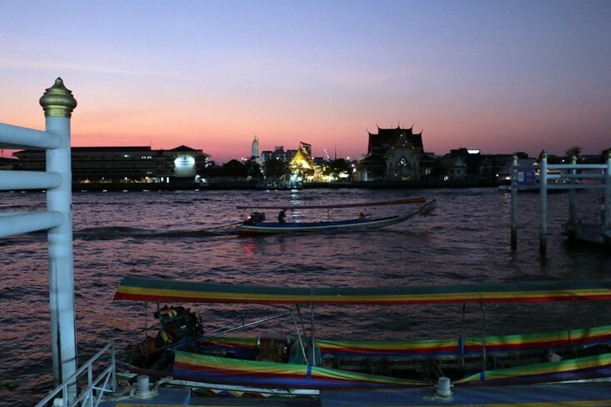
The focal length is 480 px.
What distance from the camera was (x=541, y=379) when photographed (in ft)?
22.9

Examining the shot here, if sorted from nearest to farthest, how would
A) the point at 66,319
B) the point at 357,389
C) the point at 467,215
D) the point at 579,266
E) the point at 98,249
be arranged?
the point at 66,319 → the point at 357,389 → the point at 579,266 → the point at 98,249 → the point at 467,215

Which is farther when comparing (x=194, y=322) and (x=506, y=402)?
(x=194, y=322)

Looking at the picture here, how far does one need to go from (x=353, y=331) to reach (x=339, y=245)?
1726 centimetres

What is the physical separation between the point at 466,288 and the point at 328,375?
2496 mm

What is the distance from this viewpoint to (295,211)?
6664 cm

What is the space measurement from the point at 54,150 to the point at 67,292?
4.81 ft

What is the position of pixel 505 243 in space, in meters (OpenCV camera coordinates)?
(13.04, 2.59, 31.43)

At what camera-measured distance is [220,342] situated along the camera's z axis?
8.55 metres

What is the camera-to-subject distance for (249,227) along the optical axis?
113 ft

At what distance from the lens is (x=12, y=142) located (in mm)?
4198

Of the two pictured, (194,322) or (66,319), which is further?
(194,322)

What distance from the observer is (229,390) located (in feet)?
22.7

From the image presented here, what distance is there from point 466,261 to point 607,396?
20.2 meters

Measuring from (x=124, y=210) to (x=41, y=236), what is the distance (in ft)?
91.0

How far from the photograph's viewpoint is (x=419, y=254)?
1076 inches

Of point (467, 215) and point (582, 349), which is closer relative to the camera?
point (582, 349)

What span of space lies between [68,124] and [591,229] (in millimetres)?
27676

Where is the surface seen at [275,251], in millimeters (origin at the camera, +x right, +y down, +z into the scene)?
(-1822, 2870, 28802)

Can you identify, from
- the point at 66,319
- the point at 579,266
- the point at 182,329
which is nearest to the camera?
the point at 66,319

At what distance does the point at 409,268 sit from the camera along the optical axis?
23.4 m

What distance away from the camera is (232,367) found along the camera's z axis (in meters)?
6.98

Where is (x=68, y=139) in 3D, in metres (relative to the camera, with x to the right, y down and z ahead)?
(-2.48, -0.67, 5.04)
